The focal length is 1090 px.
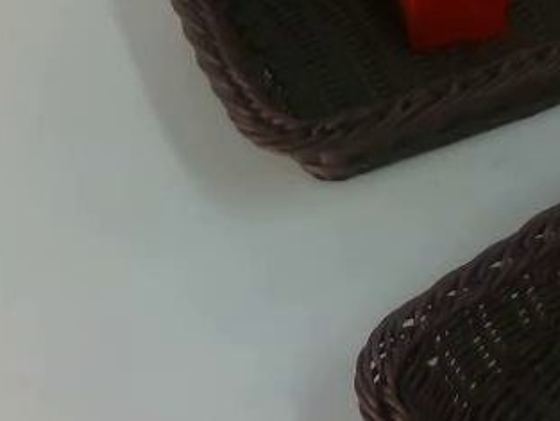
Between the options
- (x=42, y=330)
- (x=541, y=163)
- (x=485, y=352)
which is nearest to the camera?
(x=485, y=352)

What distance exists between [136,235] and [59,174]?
56 millimetres

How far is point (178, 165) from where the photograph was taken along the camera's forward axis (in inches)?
21.88

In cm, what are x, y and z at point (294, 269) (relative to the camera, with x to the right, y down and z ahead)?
(0.7, 2.8, 51.7)

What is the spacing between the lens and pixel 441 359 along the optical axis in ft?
1.436

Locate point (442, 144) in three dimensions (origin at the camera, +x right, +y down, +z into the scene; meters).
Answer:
(0.081, -0.033, 0.544)

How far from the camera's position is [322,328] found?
19.60 inches

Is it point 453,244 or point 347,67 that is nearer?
point 453,244

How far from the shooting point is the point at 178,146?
22.18 inches

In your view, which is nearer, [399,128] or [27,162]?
[399,128]

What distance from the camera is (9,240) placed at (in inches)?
21.16

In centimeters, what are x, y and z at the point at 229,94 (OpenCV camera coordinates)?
(-2.2, -5.1, 48.6)

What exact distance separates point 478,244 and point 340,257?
0.216ft

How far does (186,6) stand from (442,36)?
0.132 meters

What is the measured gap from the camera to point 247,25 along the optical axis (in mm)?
584

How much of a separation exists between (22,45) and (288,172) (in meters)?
0.172

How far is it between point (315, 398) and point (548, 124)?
190 millimetres

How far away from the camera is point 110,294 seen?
516 mm

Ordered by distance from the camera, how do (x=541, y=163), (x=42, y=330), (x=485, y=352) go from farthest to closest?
(x=541, y=163)
(x=42, y=330)
(x=485, y=352)

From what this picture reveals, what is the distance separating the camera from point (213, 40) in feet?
1.656

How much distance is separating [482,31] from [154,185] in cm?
18.3

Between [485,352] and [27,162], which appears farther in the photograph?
[27,162]

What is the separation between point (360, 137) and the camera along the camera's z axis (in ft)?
1.552
